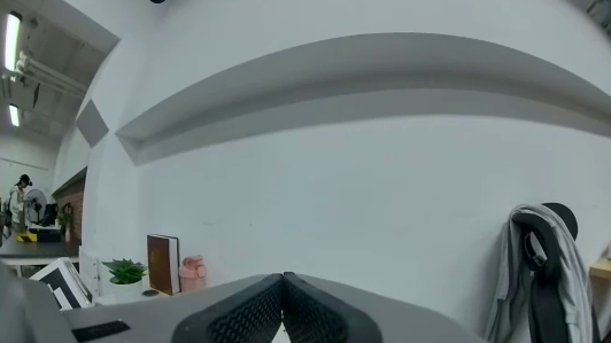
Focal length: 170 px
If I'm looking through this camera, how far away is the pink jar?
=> Approximately 18 inches
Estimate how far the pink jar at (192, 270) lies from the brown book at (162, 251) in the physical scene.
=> Approximately 8 inches
